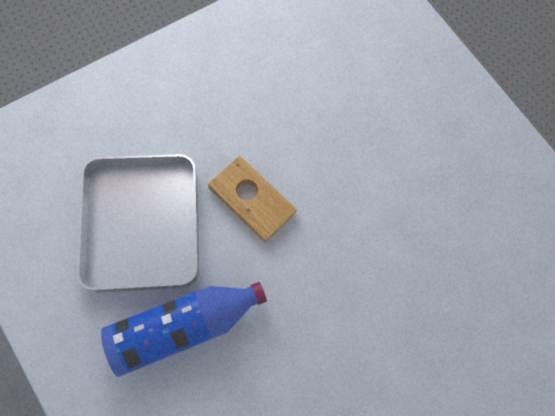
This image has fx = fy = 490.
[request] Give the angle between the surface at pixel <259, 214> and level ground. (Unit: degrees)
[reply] 0
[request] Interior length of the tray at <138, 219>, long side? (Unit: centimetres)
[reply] 18.9
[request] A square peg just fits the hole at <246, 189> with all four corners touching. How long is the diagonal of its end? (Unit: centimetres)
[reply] 3.3
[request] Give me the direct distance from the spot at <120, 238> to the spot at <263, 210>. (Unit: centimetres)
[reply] 21.3
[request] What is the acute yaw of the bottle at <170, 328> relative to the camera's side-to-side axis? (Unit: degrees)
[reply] 22
